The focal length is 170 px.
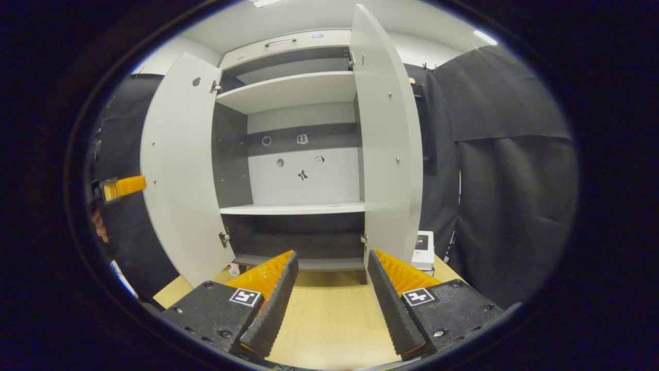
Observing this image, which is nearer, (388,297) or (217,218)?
(388,297)

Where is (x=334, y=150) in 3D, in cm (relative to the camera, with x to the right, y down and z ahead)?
(1.5, -17.3, 63.2)

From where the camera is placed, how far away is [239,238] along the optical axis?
55.7cm

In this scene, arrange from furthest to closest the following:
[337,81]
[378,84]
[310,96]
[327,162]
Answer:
[327,162]
[310,96]
[337,81]
[378,84]

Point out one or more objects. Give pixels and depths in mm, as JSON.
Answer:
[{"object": "wooden table", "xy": [329, 314], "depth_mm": 381}]

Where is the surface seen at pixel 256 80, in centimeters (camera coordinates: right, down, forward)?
(-32.2, -53.5, 50.8)

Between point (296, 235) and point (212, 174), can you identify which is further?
point (296, 235)

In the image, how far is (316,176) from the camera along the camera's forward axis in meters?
0.659

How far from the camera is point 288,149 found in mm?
640

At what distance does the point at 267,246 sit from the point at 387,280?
0.649 m

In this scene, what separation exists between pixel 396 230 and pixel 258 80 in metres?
0.785

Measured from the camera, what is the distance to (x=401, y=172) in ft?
0.599

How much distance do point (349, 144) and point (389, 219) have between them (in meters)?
0.461

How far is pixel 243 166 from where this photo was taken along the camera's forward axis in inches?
24.23

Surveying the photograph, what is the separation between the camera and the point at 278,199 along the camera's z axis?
2.258 feet

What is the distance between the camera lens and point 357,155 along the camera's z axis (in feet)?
2.076

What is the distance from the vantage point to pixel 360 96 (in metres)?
0.356

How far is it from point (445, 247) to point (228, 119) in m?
1.624
